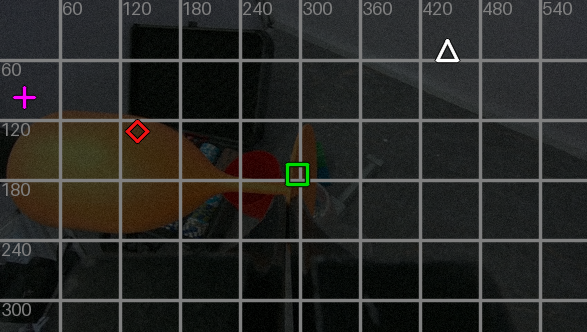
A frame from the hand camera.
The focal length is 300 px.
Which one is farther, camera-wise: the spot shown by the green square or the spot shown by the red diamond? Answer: the spot shown by the red diamond
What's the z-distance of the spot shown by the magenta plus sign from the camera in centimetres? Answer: ~57.8 cm
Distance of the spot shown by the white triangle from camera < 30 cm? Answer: no
